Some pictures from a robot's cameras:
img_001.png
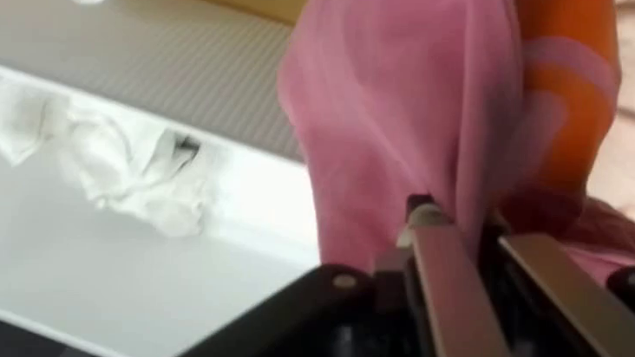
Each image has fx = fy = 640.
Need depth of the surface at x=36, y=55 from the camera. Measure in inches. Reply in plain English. Somewhere near 15.0 inches.
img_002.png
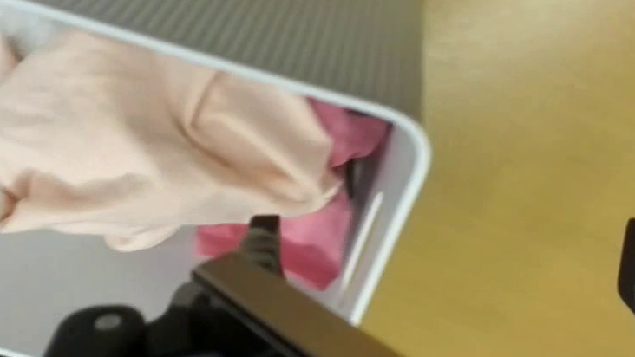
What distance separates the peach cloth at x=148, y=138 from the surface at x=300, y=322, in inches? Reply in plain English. It comes to 10.6 inches.
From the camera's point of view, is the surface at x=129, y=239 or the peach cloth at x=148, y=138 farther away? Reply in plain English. Farther: the surface at x=129, y=239
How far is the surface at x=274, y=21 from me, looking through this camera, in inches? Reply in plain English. Depth: 12.2 inches.
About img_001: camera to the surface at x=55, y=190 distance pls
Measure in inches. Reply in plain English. 25.7 inches or so.
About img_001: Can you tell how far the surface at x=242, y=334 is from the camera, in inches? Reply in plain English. I'd say 4.1 inches.
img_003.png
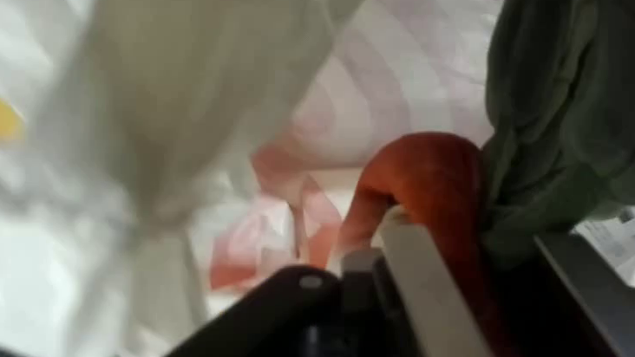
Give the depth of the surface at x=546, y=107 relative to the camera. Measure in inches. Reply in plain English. The surface at x=546, y=107 sits about 4.7 inches away.
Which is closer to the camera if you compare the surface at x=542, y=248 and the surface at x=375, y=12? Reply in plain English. The surface at x=542, y=248 is nearer.
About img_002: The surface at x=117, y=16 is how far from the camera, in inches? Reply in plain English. Roughly 10.9 inches from the viewpoint.
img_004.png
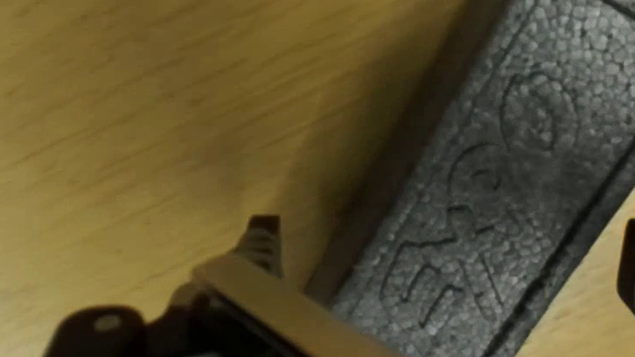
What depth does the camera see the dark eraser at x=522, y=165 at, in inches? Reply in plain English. It's 5.7 inches away.
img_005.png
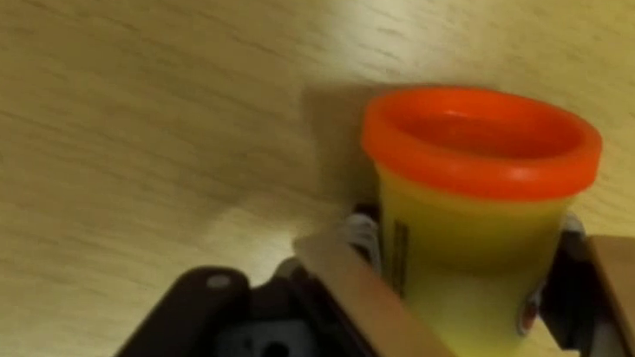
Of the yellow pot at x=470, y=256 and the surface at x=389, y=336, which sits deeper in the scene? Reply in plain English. The more distant is the yellow pot at x=470, y=256.
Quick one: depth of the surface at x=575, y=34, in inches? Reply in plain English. Roughly 6.7 inches.
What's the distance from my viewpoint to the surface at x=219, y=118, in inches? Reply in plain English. 6.3 inches or so.
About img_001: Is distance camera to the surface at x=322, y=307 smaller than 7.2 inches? Yes
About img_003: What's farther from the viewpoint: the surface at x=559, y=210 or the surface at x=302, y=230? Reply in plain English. Probably the surface at x=302, y=230.
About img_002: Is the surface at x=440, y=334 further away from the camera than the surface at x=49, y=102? Yes
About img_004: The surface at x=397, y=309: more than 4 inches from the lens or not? Yes
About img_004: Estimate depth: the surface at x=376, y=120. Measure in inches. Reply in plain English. Somewhere near 6.6 inches.
